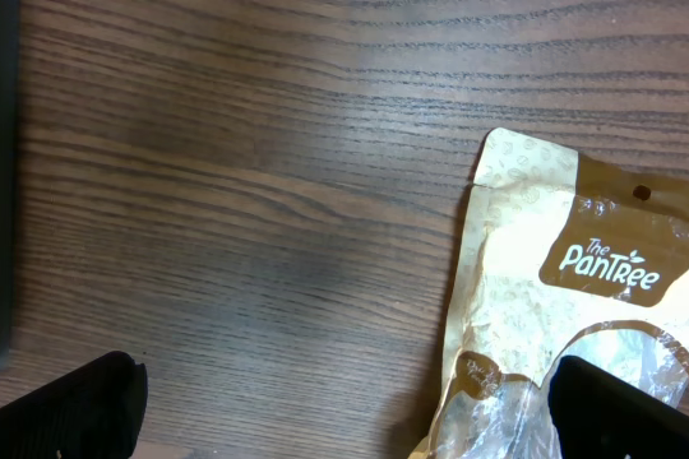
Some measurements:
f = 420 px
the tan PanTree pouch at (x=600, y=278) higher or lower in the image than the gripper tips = higher
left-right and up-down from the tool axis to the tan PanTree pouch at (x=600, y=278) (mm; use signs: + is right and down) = (127, 35)
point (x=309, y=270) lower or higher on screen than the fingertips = higher
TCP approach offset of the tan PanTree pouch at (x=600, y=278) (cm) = 9.6
